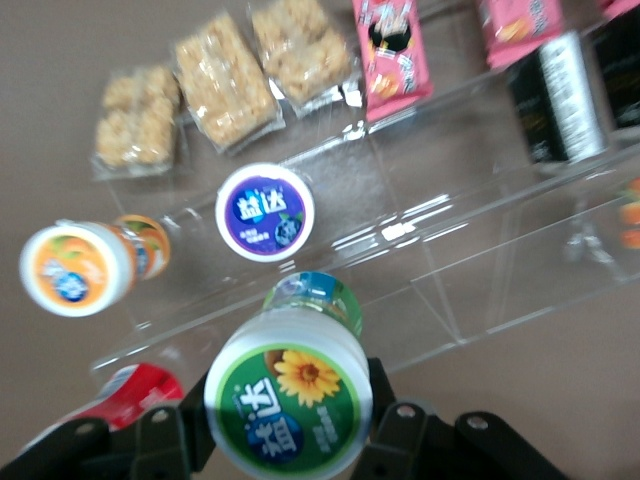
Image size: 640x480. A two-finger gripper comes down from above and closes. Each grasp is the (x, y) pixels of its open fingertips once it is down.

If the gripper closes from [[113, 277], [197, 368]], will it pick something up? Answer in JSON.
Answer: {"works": false, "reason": "finger_hits_object"}

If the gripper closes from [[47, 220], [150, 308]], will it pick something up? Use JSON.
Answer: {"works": true}

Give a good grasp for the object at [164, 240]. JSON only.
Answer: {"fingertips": [[79, 203], [121, 316]]}

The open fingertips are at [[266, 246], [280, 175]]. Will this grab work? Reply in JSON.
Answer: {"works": false, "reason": "too_narrow"}

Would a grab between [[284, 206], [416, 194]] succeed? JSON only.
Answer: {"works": false, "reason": "finger_hits_object"}

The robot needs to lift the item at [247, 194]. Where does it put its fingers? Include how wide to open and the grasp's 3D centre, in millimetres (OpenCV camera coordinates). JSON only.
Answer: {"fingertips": [[256, 150], [290, 268]], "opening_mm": 78, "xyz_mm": [-32, -19, 244]}

